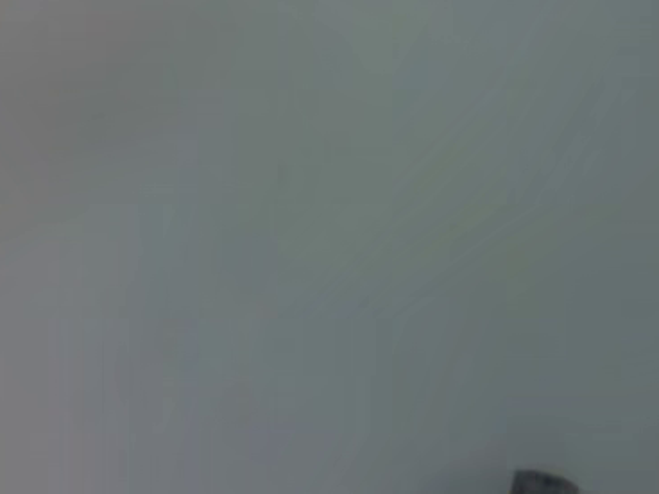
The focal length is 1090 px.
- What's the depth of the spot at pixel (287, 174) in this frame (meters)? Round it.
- About 0.25 meters.
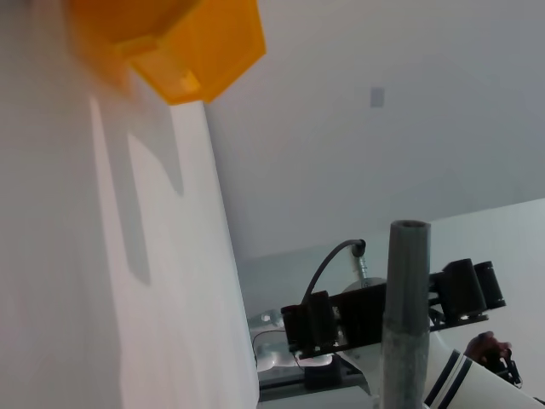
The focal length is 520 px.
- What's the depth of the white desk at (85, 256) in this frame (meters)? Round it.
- About 0.30 meters.
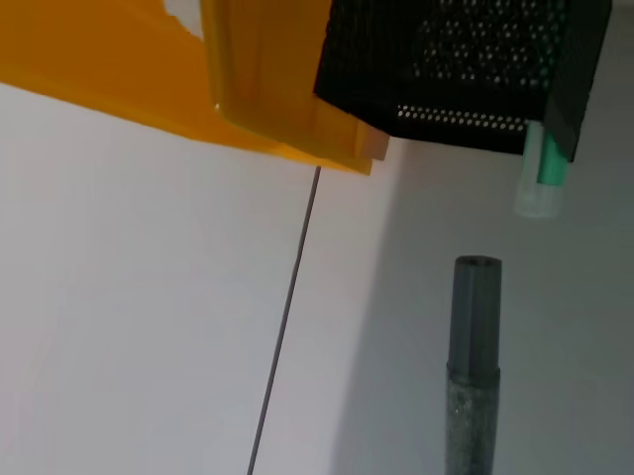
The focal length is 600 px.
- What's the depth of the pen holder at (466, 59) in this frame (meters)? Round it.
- About 0.16 meters.
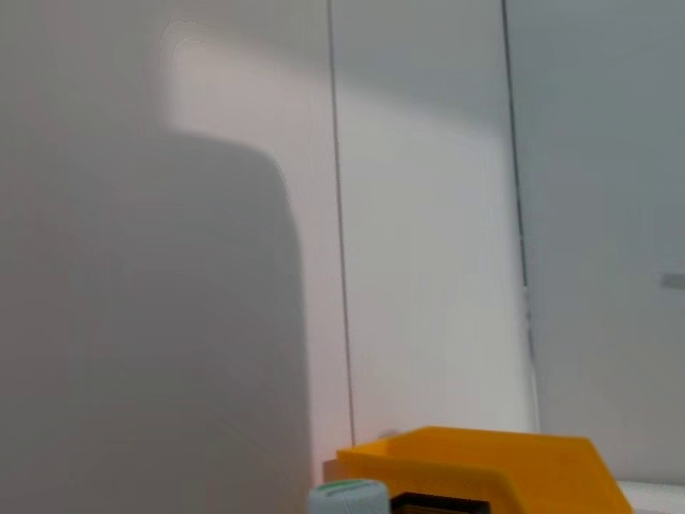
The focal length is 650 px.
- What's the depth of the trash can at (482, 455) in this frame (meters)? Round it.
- About 0.66 meters.
